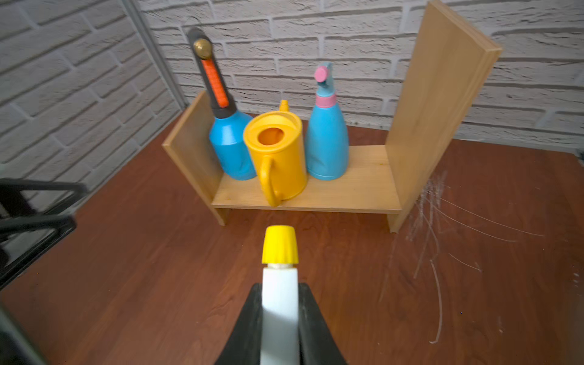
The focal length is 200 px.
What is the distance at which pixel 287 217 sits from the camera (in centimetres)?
45.7

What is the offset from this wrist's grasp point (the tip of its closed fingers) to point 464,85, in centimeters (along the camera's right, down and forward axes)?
(17.4, -13.4, 9.9)

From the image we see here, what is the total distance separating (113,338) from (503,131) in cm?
91.1

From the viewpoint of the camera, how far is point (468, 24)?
20.2 centimetres

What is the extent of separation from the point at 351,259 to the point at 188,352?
1.010 feet

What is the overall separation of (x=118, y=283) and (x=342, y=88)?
27.03 inches

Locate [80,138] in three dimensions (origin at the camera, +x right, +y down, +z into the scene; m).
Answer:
(-0.600, -0.113, 0.609)

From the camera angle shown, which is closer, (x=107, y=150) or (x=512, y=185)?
(x=512, y=185)

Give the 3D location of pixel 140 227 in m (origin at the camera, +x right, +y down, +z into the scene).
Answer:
(-0.350, 0.111, 0.507)

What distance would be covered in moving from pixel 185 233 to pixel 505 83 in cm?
75.1

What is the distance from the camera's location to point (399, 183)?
0.350 meters

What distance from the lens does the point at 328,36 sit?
49.3 cm

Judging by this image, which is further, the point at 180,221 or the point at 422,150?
the point at 180,221

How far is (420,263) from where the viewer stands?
35.3cm

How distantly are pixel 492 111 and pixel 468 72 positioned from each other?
1.360 feet

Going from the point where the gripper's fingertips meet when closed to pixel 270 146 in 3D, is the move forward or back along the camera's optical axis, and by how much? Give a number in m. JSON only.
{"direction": "forward", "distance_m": 0.219}

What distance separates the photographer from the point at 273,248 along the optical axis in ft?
0.283

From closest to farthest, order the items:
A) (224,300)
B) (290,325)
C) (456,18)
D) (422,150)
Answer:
(290,325) → (456,18) → (422,150) → (224,300)

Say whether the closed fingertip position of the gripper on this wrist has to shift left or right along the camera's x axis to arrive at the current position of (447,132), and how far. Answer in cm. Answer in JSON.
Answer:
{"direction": "right", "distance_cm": 18.0}

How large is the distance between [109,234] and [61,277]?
11.2 cm

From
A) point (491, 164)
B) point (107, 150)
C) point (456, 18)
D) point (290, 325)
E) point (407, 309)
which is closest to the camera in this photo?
point (290, 325)

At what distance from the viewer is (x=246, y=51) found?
23.83 inches

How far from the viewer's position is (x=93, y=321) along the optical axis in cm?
38.6

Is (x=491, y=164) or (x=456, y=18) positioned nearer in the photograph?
(x=456, y=18)

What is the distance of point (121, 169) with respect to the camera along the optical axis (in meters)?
0.668

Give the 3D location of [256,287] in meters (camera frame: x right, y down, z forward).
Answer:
(-0.011, 0.044, 0.089)

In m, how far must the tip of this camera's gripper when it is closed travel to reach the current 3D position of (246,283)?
0.324
